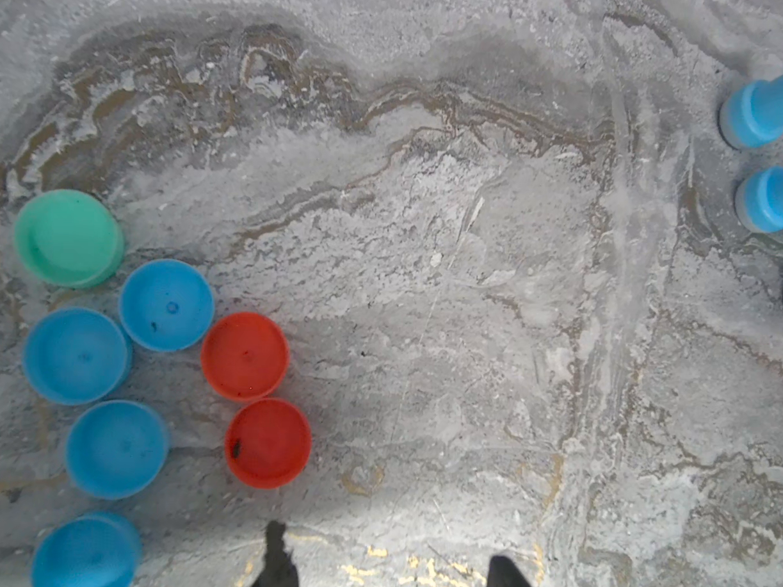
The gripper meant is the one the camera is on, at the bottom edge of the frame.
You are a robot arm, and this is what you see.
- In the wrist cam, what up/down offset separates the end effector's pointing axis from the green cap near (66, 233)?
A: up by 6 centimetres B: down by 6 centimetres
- A: up by 6 centimetres
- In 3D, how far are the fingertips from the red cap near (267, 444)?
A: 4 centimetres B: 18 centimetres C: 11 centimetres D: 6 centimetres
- D: 6 centimetres
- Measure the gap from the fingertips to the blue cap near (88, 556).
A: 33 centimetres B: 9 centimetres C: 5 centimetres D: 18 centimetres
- B: 9 centimetres
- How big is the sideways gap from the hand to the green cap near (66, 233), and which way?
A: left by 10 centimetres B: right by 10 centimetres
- A: left by 10 centimetres
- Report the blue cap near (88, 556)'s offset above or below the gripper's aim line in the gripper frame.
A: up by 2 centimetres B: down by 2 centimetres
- B: down by 2 centimetres
